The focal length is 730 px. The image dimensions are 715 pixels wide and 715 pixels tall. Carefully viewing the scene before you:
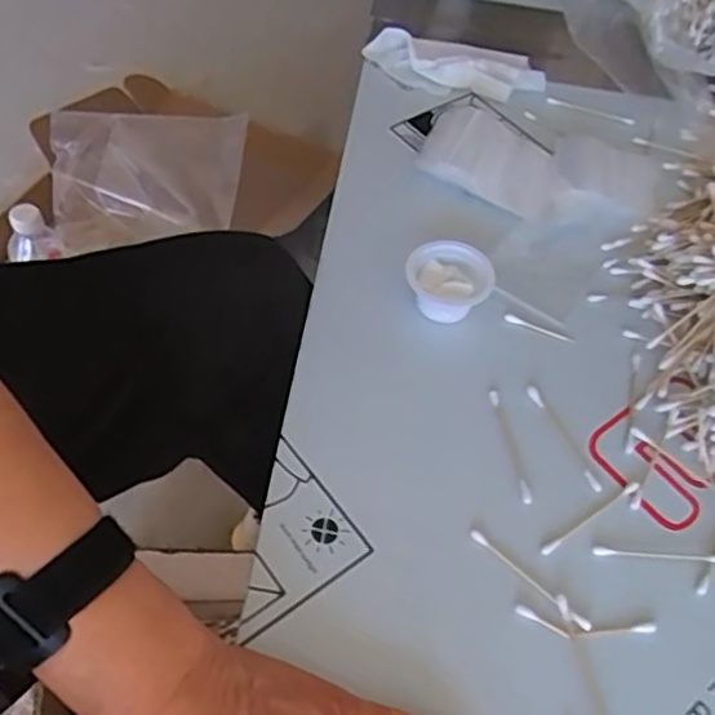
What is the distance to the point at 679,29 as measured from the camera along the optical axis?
1.968 feet

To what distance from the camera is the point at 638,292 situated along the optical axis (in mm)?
484

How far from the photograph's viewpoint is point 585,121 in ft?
1.919

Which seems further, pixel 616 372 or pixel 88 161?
pixel 88 161

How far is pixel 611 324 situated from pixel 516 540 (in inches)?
6.67

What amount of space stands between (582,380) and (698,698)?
0.178m

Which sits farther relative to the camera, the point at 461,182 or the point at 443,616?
the point at 461,182

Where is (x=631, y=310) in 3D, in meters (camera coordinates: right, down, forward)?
(0.179, -0.031, 0.478)

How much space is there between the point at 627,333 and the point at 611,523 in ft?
0.437

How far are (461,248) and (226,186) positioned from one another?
611 mm

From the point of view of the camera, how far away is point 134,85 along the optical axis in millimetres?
1215

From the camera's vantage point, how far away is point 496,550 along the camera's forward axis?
379 millimetres

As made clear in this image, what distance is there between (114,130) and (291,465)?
0.794 metres

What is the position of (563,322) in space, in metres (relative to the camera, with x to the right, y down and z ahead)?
(0.132, -0.023, 0.471)

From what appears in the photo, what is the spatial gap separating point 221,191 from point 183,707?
0.808 meters

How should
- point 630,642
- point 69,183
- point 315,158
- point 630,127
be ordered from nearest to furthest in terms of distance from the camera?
1. point 630,642
2. point 630,127
3. point 69,183
4. point 315,158

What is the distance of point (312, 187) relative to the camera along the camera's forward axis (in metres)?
1.226

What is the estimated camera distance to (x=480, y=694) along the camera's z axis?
1.117ft

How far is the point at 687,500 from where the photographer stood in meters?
0.405

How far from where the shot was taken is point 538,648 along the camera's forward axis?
35.3 cm

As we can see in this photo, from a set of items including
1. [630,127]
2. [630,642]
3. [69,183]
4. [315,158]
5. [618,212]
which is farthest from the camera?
[315,158]

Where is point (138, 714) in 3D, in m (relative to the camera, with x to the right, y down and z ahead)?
(-0.082, 0.135, 0.276)
